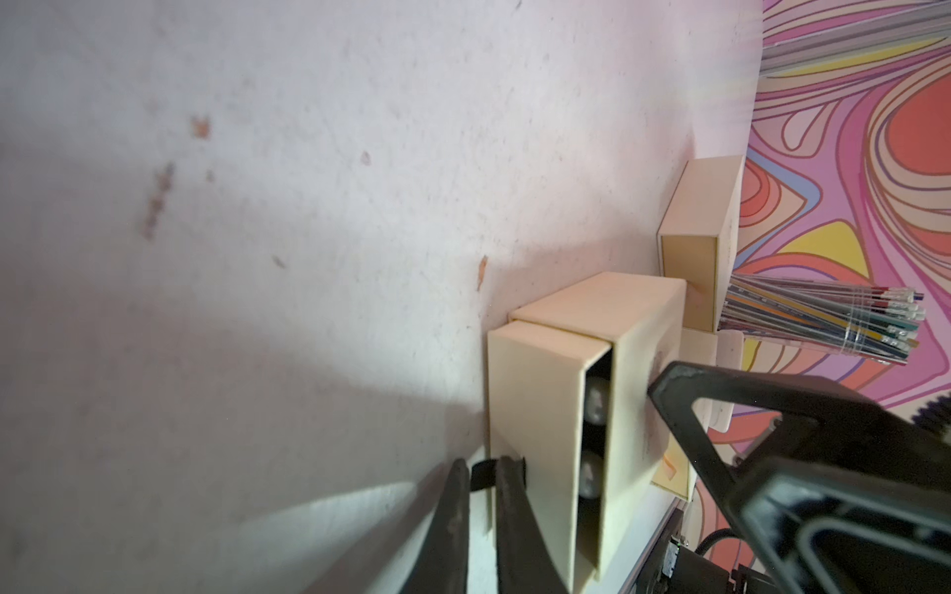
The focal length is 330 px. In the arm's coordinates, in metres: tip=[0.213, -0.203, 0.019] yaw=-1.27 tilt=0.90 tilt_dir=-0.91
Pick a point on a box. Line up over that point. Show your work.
Box: at (698, 229)
Going straight down, the gripper lands at: (458, 468)
Gap right in the picture ≈ 0.194 m
Gap up in the picture ≈ 0.063 m
Picture right, in the arm's axes = (cos(yaw), sin(yaw)) = (cos(-1.27), sin(-1.27)) = (0.296, -0.955)
Picture up, in the arm's axes = (-sin(yaw), cos(yaw)) = (0.955, 0.296)
Move = gap right × picture right + gap up × picture up = 0.194 × (0.296, -0.955) + 0.063 × (0.955, 0.296) = (0.118, -0.167) m
New position = tip + move = (0.213, -0.203) + (0.118, -0.167) = (0.331, -0.370) m
Length of the move = √(0.118² + (-0.167)²) = 0.204 m
Lined up already (within 0.02 m)? 0.204 ≥ 0.02, so no
